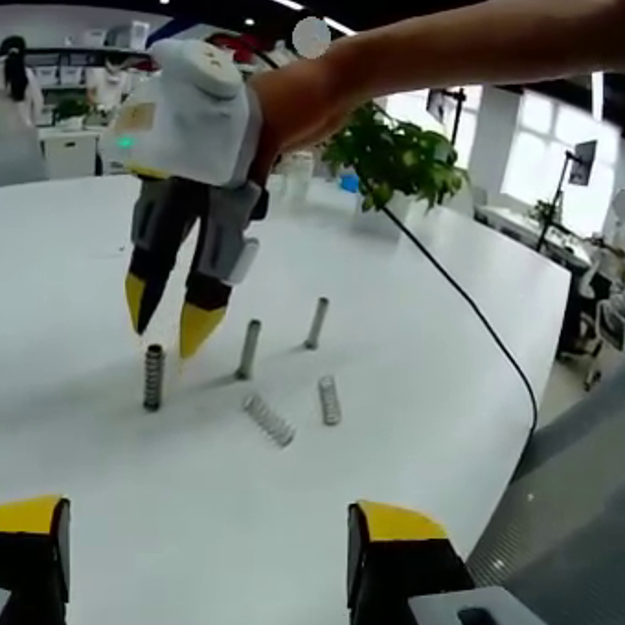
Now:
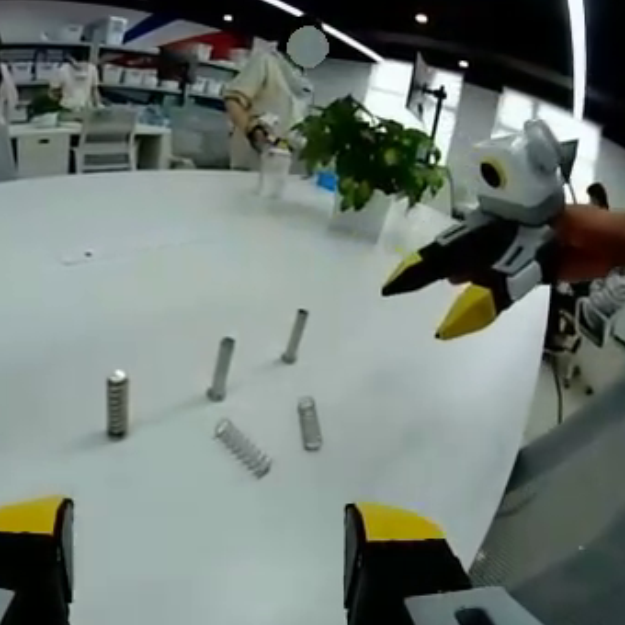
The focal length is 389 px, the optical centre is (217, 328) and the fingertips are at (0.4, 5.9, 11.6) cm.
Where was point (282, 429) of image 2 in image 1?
[304, 405]
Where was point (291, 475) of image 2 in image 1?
[312, 447]
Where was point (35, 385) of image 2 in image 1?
[72, 363]
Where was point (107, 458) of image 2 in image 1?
[141, 429]
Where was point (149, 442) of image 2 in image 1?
[181, 413]
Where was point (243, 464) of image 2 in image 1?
[268, 435]
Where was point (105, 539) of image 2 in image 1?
[130, 511]
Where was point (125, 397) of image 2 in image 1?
[162, 370]
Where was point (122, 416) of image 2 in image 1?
[158, 388]
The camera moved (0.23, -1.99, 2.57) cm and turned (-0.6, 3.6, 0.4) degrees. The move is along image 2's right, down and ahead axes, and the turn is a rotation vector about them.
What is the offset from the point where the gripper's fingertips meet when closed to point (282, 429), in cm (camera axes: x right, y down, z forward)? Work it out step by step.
Same point in image 1: (304, 405)
Lens distortion: small
With the camera's turn undone = (304, 405) rotated by (0.6, -3.6, -0.4) degrees = (279, 399)
Disparity in y = 399 − 429 = -30 px
Pixels from centre = 399 − 328 = 71 px
Depth = (focal length × move down − pixels from centre × move ahead) / disparity = (389 × (-1.99) − 71 × 2.57) / (-30) = (-774.11 − 182.47) / (-30) = -956.58 / (-30) = 31.9 cm
Right of the camera ≈ 5.5 cm
Down from the camera ≈ 8.5 cm
Offset = (right, down, depth) − fingertips = (5.5, 8.5, 31.9) − (0.4, 5.9, 11.6) = (5.1, 2.6, 20.3) cm
Between the fingers? no
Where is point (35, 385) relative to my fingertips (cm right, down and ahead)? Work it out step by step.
Same point in image 1: (72, 363)
Lens distortion: too large to triangulate
Depth ≈ 30.9 cm
Right of the camera ≈ -15.7 cm
Down from the camera ≈ 4.9 cm
Offset = (right, down, depth) − fingertips = (-15.7, 4.9, 30.9) − (0.4, 5.9, 11.6) = (-16.1, -1.0, 19.3) cm
Between the fingers? no
